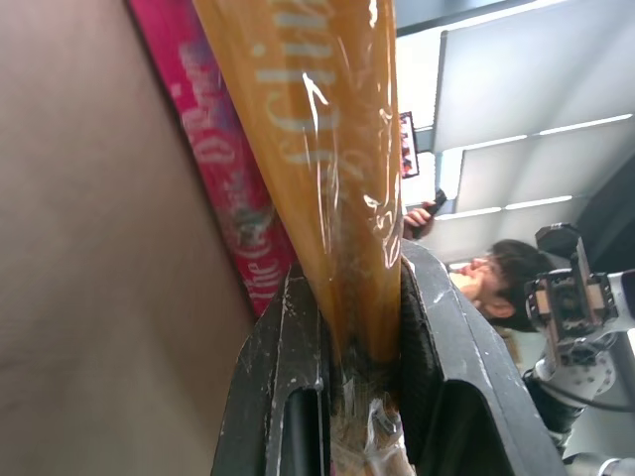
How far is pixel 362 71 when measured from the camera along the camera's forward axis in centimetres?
5.8

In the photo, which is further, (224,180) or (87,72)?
(224,180)

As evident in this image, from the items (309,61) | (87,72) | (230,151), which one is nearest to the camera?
(309,61)

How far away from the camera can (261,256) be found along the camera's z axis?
124 mm

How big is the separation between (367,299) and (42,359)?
55mm

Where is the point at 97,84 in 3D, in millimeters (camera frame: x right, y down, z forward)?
(-49, -34, 85)

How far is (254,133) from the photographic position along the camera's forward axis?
2.41 inches

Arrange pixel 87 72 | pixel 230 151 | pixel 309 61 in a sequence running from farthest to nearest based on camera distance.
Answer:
pixel 230 151 > pixel 87 72 > pixel 309 61

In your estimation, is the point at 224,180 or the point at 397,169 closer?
the point at 397,169

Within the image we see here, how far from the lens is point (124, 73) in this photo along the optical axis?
9.5cm

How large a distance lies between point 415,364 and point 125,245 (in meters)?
0.063

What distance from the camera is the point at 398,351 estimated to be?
0.237 feet

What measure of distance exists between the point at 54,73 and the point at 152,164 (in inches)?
1.12

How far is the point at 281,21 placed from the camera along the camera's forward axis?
57 millimetres

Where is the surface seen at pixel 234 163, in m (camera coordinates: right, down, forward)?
(-0.024, -0.022, 0.113)

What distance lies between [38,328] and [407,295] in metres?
0.062

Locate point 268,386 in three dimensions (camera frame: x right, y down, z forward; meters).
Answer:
(-0.008, 0.023, 0.060)

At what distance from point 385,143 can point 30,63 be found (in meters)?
0.066

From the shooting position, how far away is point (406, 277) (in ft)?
0.234

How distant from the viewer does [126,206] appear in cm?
8.6

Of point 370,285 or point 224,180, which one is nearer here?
point 370,285

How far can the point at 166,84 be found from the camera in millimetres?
108
